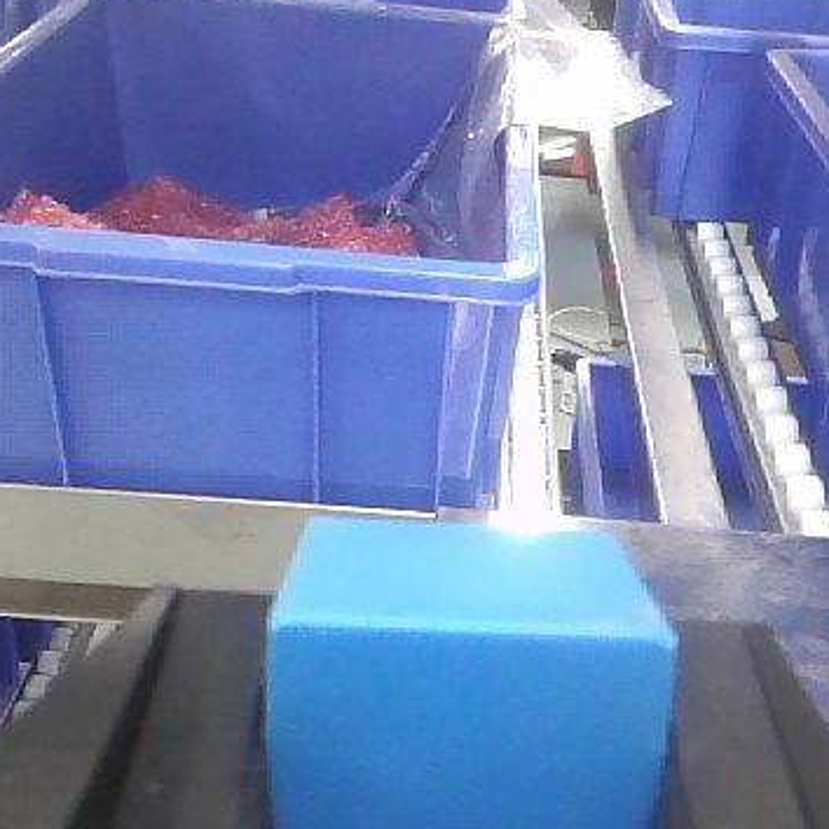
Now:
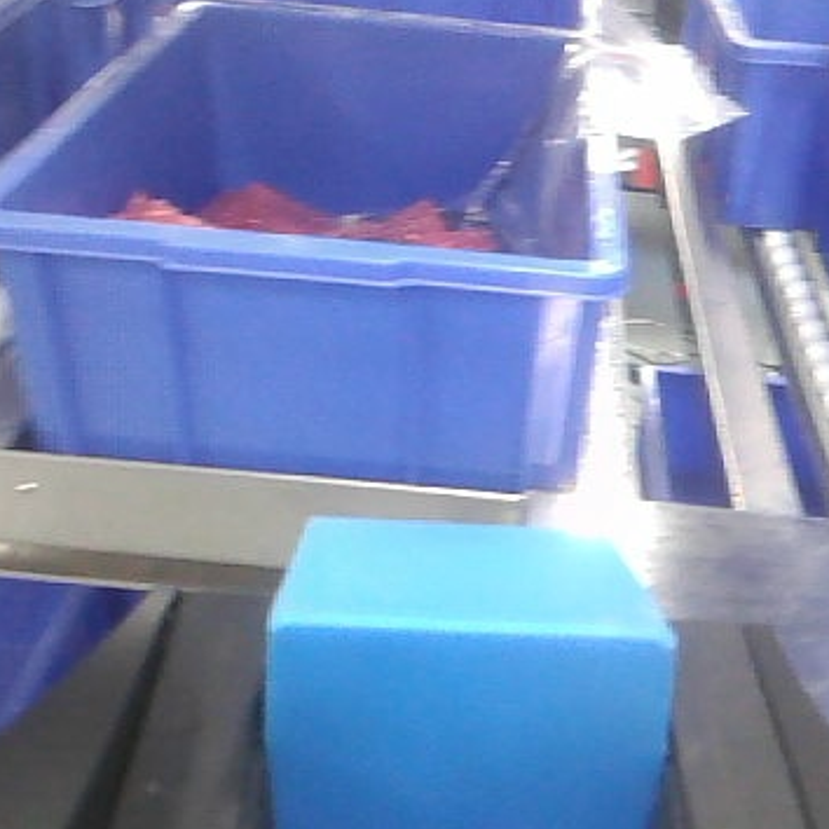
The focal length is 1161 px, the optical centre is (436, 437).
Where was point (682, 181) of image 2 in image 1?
[612, 170]
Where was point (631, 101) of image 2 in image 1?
[554, 91]
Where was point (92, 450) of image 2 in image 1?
out of view
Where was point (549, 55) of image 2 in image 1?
[473, 40]
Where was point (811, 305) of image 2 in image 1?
[742, 300]
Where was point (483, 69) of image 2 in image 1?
[401, 55]
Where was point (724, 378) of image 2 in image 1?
[652, 380]
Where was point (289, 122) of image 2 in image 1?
[197, 111]
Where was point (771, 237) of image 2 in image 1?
[702, 228]
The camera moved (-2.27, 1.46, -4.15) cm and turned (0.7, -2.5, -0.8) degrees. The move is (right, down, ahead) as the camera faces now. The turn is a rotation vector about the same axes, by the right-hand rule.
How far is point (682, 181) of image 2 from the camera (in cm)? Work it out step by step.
Match in image 1: (612, 170)
Lens distortion: small
With the camera's turn undone = (612, 170) rotated by (-0.7, 2.5, 0.8) degrees = (667, 186)
Disparity in x = 667 - 682 = -15 px
Pixels from centre = 667 - 436 = 231 px
Depth = (focal length × move right - pixels from centre × move ahead) / disparity = (1161 × (-2.27) - 231 × (-4.15)) / (-15) = (-2635.47 - (-958.65)) / (-15) = -1676.82 / (-15) = 111.8 cm
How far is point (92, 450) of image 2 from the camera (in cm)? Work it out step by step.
Match in image 1: out of view, so can't triangulate
Depth ≈ 68.5 cm
